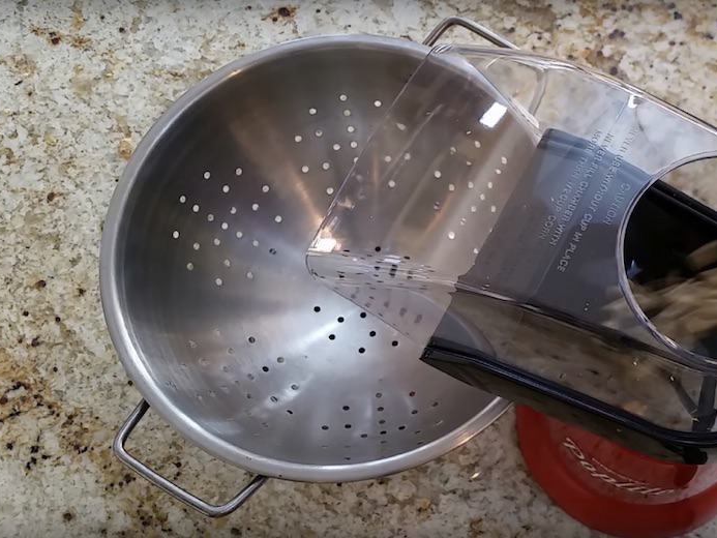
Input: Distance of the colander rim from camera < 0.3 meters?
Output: no
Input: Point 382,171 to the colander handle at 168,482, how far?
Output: They're about 0.22 meters apart.
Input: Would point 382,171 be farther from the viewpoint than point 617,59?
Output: no
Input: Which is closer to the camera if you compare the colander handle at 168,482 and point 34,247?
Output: It's the colander handle at 168,482.
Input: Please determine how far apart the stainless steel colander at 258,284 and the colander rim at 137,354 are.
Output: My estimate is 0.12 meters.
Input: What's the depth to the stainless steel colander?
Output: Its depth is about 0.76 meters.
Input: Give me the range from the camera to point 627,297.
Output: It's roughly 0.58 meters from the lens.
